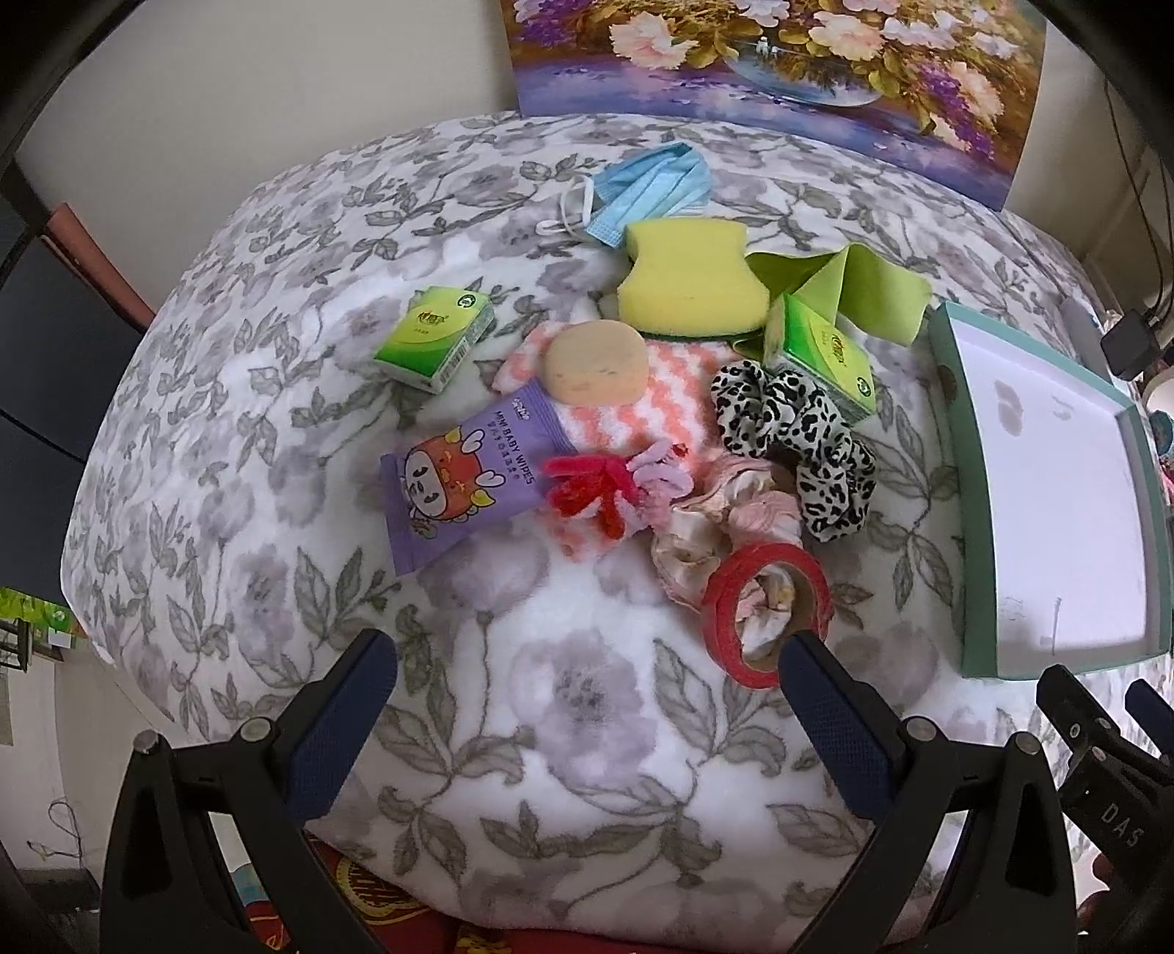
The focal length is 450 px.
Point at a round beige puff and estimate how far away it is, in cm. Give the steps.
Position in the image: (595, 365)
Endpoints: (539, 369), (648, 359)
Span in pixels = √((648 − 539)² + (369 − 359)²) = 109 px
Actual span ≈ 4.9 cm
Distance = focal length × actual span / span in pixels = 450 × 4.9 / 109 = 20.2 cm
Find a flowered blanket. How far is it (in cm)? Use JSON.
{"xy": [571, 706], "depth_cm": 18.4}
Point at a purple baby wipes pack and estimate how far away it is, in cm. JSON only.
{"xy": [457, 483], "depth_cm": 19.5}
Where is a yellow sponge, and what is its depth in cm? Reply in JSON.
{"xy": [687, 283], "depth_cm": 20.2}
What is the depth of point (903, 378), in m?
0.218
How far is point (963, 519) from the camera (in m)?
0.185
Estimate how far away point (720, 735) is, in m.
0.172
